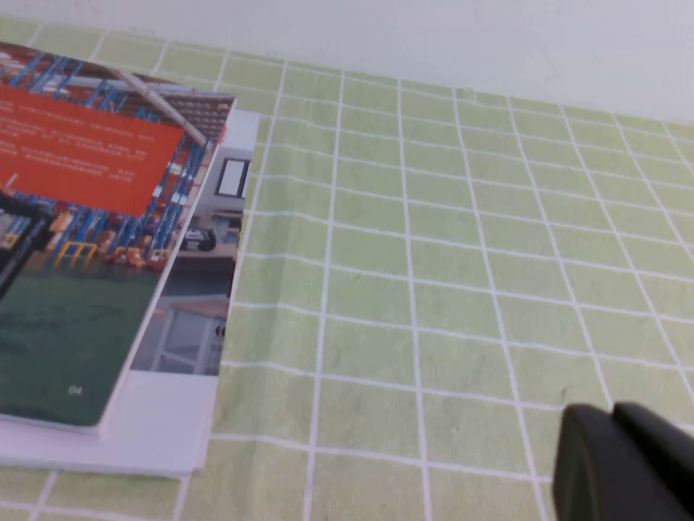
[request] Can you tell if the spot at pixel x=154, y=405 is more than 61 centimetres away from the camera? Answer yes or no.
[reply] no
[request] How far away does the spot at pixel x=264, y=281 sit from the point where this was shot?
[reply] 35.8 centimetres
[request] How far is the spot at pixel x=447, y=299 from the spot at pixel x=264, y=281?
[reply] 10.7 centimetres
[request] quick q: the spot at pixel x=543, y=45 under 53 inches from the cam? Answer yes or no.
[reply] yes
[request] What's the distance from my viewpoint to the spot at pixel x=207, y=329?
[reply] 31.7 centimetres
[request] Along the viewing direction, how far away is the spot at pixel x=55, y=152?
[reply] 39.2 centimetres
